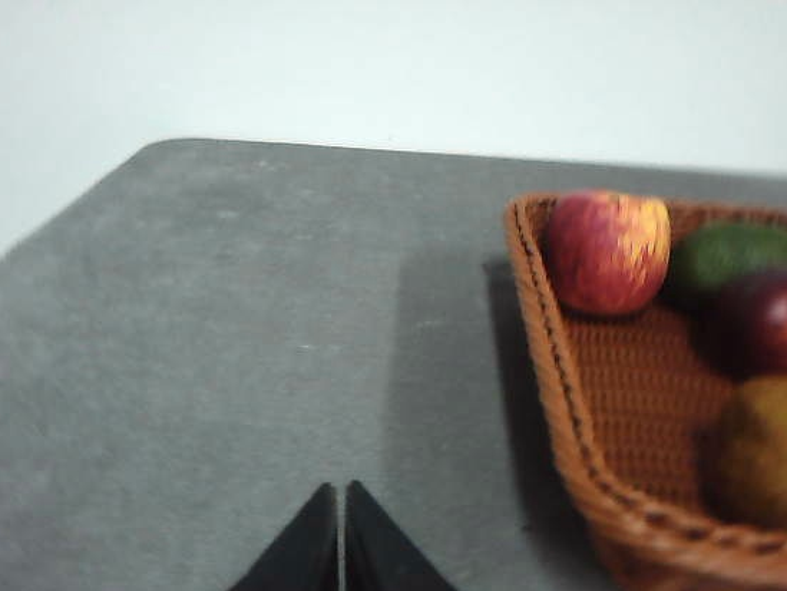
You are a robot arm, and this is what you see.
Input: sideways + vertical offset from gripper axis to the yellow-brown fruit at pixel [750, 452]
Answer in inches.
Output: The alignment correction needed for the yellow-brown fruit at pixel [750, 452] in the end effector's frame is 6.0 inches to the right and 2.1 inches down.
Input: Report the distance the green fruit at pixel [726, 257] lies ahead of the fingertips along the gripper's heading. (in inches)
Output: 10.1 inches.
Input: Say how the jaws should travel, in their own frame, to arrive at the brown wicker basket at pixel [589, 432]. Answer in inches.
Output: Using the gripper's own axes, the move from the fingertips to the brown wicker basket at pixel [589, 432] is 3.3 inches to the right, 1.4 inches down and 3.8 inches forward.
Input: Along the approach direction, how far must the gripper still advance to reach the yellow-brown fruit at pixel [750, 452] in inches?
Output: 4.4 inches more.
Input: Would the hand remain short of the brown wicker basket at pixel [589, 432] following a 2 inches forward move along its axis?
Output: Yep.
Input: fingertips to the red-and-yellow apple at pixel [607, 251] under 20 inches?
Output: Yep.
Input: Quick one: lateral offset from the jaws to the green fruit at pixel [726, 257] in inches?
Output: Approximately 8.5 inches to the right.
